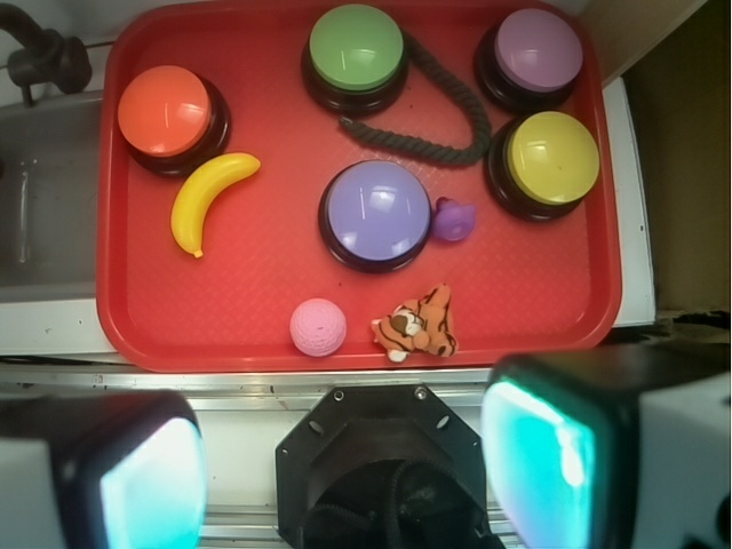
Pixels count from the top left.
Compute the depth of the dark faucet fitting at (46, 57) in camera coordinates.
(A) 102.9 centimeters
(B) 41.7 centimeters
(C) 65.5 centimeters
(D) 26.5 centimeters
-> D
Can you tell how far the spot at pixel (246, 60) is from the camera?
(A) 30.8 centimeters
(B) 51.2 centimeters
(C) 141.4 centimeters
(D) 85.1 centimeters
-> A
Find the depth of the spot at pixel (34, 181).
(A) 30.5 centimeters
(B) 58.3 centimeters
(C) 111.6 centimeters
(D) 213.6 centimeters
-> A
what depth is the spot at pixel (182, 42) at
(A) 30.8 centimeters
(B) 60.0 centimeters
-> A
